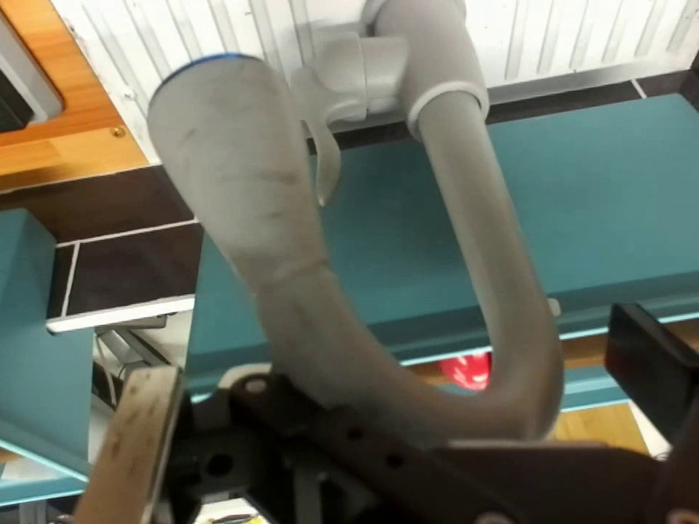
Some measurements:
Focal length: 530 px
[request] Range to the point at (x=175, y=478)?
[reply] 8.6 cm or so.
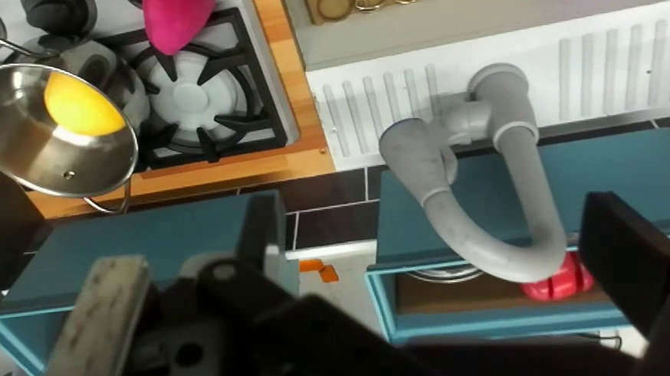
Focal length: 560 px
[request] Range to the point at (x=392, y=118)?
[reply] 51.8 cm or so.
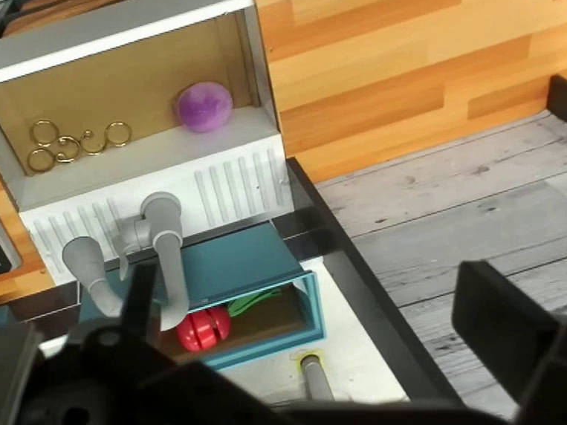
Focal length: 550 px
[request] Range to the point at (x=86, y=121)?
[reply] 66.1 cm or so.
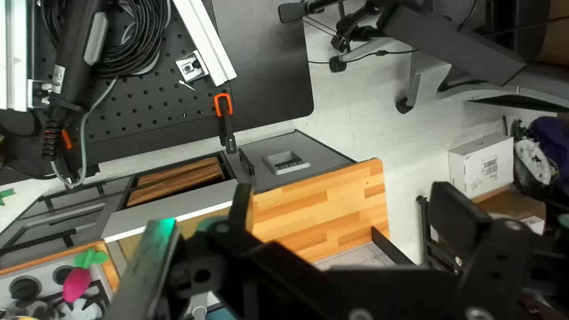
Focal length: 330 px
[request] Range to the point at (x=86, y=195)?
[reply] 113.6 cm or so.
